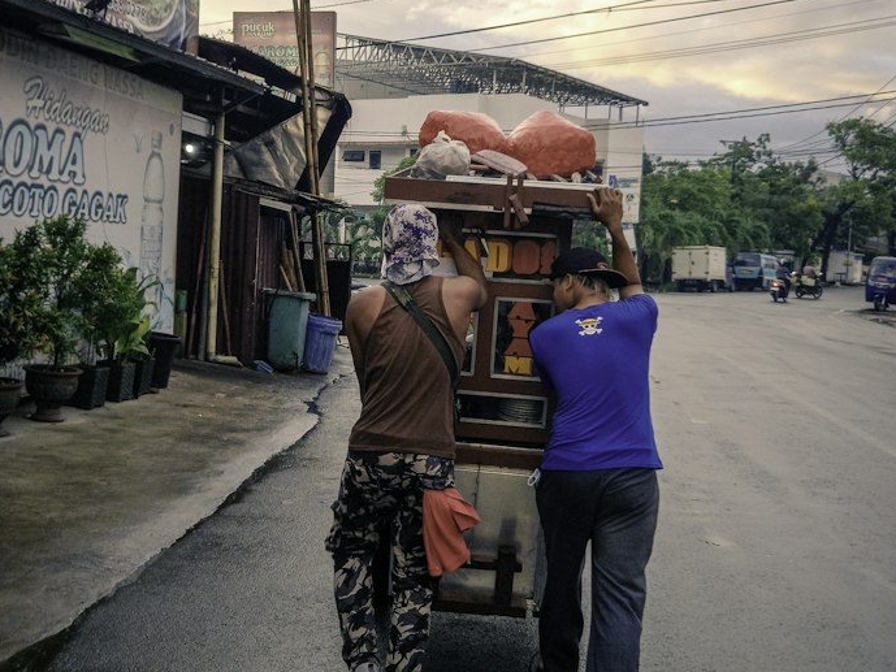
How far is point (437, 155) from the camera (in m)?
5.148
